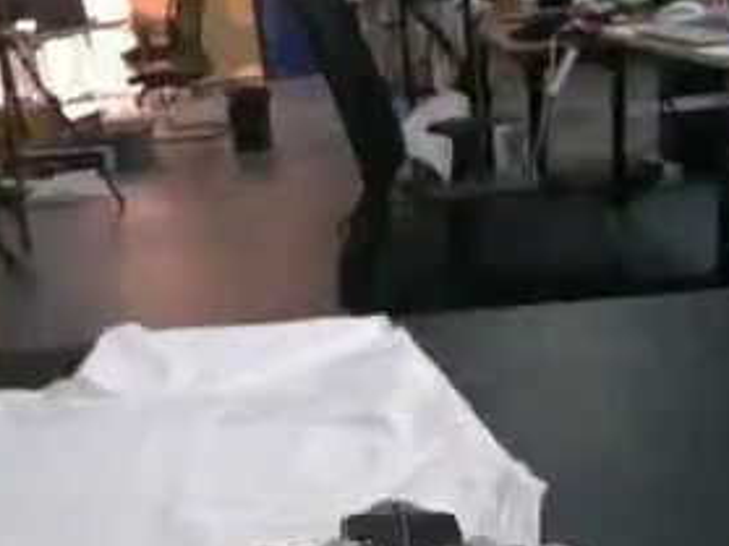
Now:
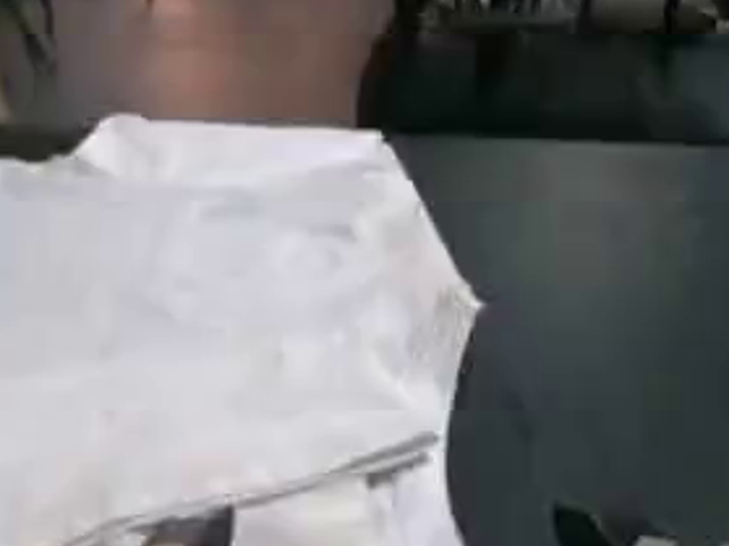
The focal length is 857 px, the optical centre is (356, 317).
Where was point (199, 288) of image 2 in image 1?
[229, 504]
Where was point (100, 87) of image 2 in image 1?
[82, 297]
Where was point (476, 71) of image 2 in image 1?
[452, 241]
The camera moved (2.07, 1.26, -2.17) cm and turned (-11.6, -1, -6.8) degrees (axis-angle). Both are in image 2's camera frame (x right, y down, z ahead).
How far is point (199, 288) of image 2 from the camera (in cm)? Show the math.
Match in image 1: (229, 504)
Lens distortion: small
With the camera's turn undone = (229, 504) rotated by (11.6, 1, 6.8) degrees = (236, 313)
Disparity in x = 236 - 199 = 37 px
Pixels from centre = 236 - 356 = -120 px
Depth = (focal length × move right - pixels from centre × move ahead) / disparity = (857 × 2.07 - (-120) × (-2.17)) / 37 = (1773.99 - 260.4) / 37 = 1513.59 / 37 = 40.9 cm
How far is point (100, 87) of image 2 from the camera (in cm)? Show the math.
Match in image 1: (82, 297)
Lens distortion: small
With the camera's turn undone = (82, 297) rotated by (11.6, 1, 6.8) degrees = (105, 88)
Disparity in x = 105 - 100 = 5 px, too small to triangulate
Depth ≈ 325.9 cm
